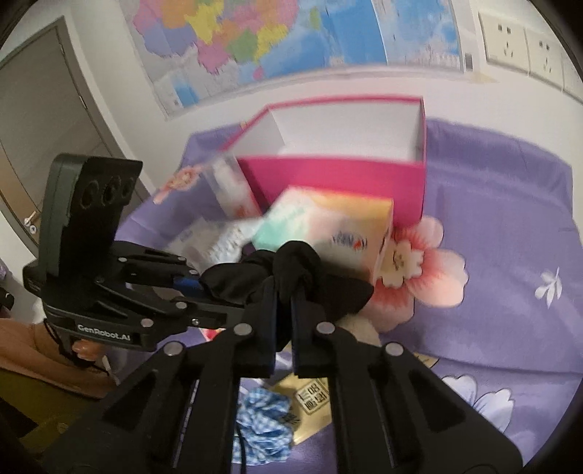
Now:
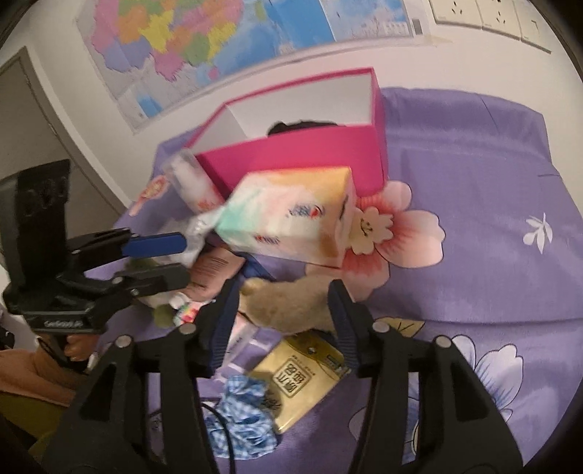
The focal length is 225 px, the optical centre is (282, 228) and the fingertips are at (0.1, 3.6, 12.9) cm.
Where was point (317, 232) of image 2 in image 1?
[357, 263]
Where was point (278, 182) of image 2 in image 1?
[322, 205]
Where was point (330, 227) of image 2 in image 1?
[370, 260]
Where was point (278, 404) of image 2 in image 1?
[296, 419]
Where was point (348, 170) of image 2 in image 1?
[391, 203]
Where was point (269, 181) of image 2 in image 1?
[313, 201]
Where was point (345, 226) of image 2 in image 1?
[381, 258]
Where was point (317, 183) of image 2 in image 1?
[361, 212]
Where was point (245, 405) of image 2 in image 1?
[271, 421]
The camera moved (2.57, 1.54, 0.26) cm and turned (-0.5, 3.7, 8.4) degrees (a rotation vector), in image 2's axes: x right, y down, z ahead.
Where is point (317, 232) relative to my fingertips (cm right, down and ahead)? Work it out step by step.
In image 1: (357, 263)
Lens distortion: too large to triangulate
Depth by eye ≈ 17.1 cm
Right of the camera = (x - centre x) * depth / focal length = (317 - 282) * 17.1 / 225 = 2.7 cm
Down from the camera = (y - centre y) * depth / focal length = (232 - 228) * 17.1 / 225 = 0.3 cm
Offset = (right, down, depth) - fingertips = (2.7, 0.3, 17.1) - (0.1, 3.6, 12.9) = (2.6, -3.3, 4.2) cm
Is that point where the fingertips would close? no
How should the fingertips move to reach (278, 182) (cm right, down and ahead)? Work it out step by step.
In image 1: (322, 205)
Lens distortion: small
With the camera's turn undone = (322, 205) rotated by (0.5, -3.7, -8.4) degrees = (303, 199)
Disparity in x = 303 - 278 = 25 px
Pixels from centre = 303 - 282 = 21 px
Depth = (focal length * move right - pixels from centre * move ahead) / disparity = (225 * 2.57 - 21 * 0.26) / 25 = (578.25 - 5.46) / 25 = 572.79 / 25 = 22.9 cm
Right of the camera = (x - centre x) * depth / focal length = (278 - 282) * 22.9 / 225 = -0.4 cm
Down from the camera = (y - centre y) * depth / focal length = (182 - 228) * 22.9 / 225 = -4.7 cm
Offset = (right, down, depth) - fingertips = (-0.4, -4.7, 22.9) - (0.1, 3.6, 12.9) = (-0.5, -8.3, 10.0) cm
Is that point where the fingertips would close? no
